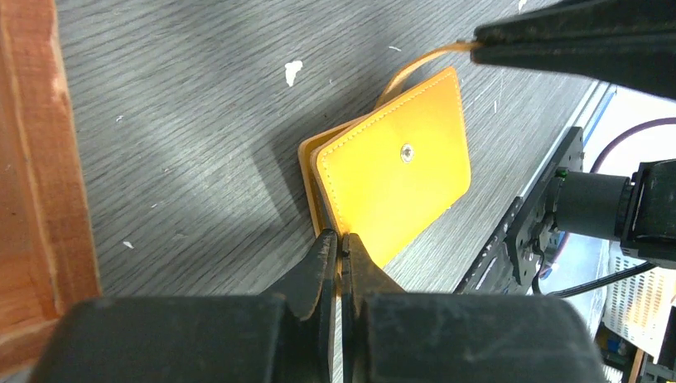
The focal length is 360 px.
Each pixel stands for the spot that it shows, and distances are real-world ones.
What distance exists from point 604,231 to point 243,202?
0.34 m

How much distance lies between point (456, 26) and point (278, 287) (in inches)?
7.64

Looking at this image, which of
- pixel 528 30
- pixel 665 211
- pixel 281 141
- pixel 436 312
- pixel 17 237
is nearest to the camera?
pixel 436 312

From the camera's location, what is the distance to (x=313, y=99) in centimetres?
14.7

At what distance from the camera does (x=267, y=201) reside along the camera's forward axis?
0.454 feet

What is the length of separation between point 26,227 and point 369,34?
0.14 metres

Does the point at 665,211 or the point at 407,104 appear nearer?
the point at 407,104

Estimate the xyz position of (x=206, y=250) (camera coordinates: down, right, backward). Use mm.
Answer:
(21, -46, -124)

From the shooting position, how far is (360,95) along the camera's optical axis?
0.17m

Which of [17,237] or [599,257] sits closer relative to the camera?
[17,237]

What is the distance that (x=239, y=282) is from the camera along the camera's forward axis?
13.5 cm

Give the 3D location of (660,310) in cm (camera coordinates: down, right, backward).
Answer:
(22.3, 60.6, -65.4)

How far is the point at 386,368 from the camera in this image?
3.0 centimetres

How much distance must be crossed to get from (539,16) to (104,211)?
0.473ft

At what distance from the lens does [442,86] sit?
0.569 feet

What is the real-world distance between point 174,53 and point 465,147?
0.15m

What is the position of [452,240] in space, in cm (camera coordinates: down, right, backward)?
(3.4, 8.0, -24.7)

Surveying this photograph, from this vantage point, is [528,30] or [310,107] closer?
[528,30]

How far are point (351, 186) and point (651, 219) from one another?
0.945 ft

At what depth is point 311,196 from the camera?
143 mm

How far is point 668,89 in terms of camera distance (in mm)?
97

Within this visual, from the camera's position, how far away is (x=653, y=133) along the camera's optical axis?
1.797ft

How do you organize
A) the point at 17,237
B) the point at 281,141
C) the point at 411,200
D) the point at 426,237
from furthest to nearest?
the point at 426,237 > the point at 411,200 > the point at 281,141 > the point at 17,237
